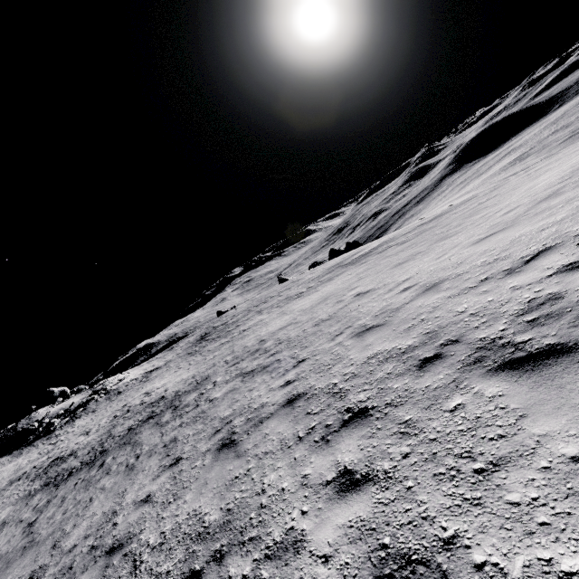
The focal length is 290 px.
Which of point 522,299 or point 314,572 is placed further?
point 522,299

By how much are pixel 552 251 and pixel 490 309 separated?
5.21ft

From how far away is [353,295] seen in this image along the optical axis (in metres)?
11.8

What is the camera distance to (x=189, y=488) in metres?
5.73

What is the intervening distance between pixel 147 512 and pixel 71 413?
147ft

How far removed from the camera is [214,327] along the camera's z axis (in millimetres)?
44344

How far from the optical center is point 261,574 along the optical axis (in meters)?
2.92

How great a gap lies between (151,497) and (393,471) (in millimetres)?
6207

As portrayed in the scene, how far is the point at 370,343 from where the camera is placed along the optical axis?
6.14 meters

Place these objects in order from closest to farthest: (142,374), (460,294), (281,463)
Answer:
(281,463) < (460,294) < (142,374)

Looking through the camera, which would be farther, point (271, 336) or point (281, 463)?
point (271, 336)

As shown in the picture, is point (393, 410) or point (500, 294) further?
point (500, 294)

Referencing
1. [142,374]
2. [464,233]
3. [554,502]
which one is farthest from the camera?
[142,374]

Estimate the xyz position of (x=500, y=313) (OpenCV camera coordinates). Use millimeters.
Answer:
(2947, 334, 4039)

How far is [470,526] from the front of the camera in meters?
2.03

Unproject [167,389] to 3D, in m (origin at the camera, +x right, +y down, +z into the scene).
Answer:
(-8.78, 7.21, 20.89)

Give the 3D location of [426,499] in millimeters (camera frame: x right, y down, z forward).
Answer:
(1148, 1762, 2426)

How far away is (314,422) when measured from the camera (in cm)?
477

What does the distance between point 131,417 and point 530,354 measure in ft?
73.9

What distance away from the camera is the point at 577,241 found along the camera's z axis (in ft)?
14.6

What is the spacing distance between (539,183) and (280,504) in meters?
12.2

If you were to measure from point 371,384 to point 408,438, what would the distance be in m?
1.45

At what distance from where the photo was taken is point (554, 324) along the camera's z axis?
10.5 feet
